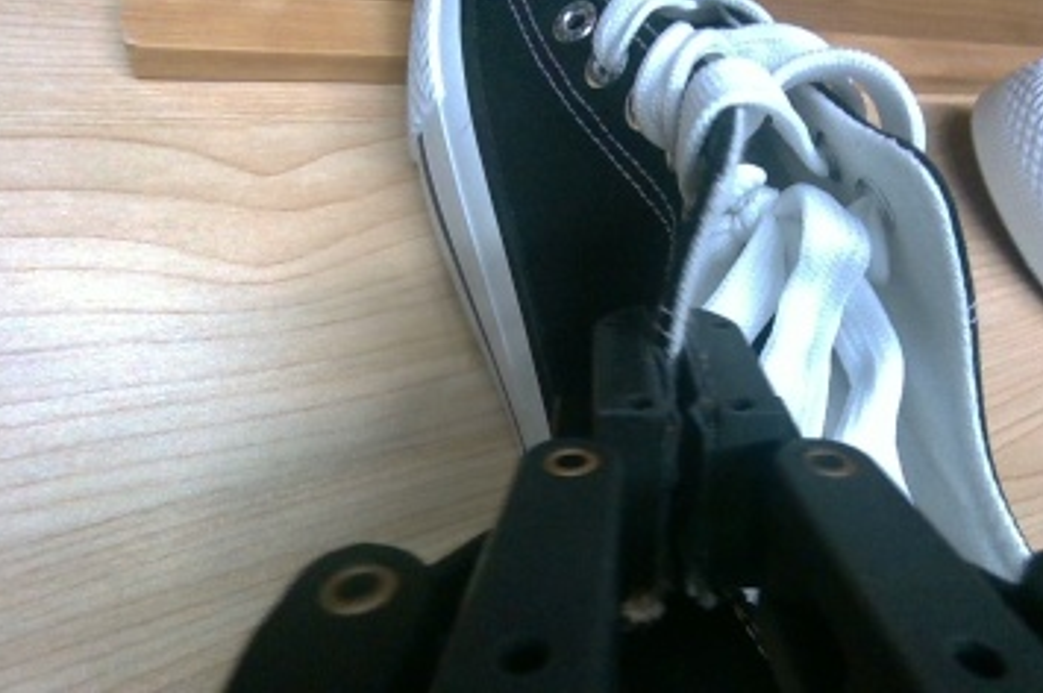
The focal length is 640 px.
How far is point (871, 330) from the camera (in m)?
0.13
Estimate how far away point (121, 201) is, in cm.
13.7
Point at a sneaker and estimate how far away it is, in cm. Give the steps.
Position in the image: (600, 139)
Edge pixels: (456, 283), (968, 283)
Size in the image = 968 - 456 = 512 px
Real size ≈ 9.7 cm
Depth = focal length × real size / size in the image = 640 × 9.7 / 512 = 12.1 cm
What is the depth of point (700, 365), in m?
0.09
